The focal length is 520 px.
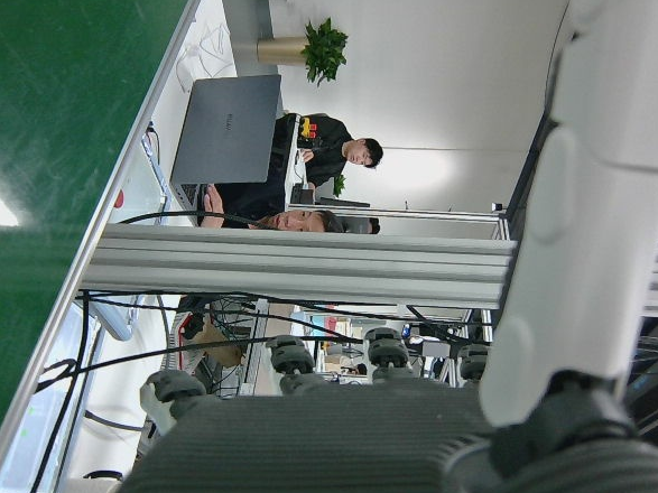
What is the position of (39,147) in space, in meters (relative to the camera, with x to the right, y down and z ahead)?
(-0.154, -0.053, 0.279)

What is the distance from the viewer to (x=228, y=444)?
0.287 feet

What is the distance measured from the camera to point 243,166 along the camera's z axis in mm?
1154

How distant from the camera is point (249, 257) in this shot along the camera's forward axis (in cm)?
48.2

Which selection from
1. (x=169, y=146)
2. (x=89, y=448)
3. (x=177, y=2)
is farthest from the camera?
(x=169, y=146)

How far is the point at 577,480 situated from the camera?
6.3cm

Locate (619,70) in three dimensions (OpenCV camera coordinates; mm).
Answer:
(40, -25, 71)

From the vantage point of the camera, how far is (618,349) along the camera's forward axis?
0.07 m

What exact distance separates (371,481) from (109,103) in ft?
1.12

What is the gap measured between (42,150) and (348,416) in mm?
257

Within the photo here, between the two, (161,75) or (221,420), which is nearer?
(221,420)

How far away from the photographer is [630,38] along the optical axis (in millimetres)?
71

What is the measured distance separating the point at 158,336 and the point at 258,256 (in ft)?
2.46

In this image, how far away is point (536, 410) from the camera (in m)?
0.07

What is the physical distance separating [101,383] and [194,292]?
533mm

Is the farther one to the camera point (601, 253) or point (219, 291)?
point (219, 291)

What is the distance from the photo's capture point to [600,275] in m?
0.07

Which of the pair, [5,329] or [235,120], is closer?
[5,329]

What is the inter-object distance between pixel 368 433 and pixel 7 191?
24.0 centimetres

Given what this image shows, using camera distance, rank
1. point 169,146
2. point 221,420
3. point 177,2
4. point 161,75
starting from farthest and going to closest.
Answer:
point 169,146, point 177,2, point 161,75, point 221,420

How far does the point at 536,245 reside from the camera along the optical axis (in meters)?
0.08

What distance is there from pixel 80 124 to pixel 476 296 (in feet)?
1.09

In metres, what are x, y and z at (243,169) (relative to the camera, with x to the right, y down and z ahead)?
(-0.188, -0.170, 1.151)
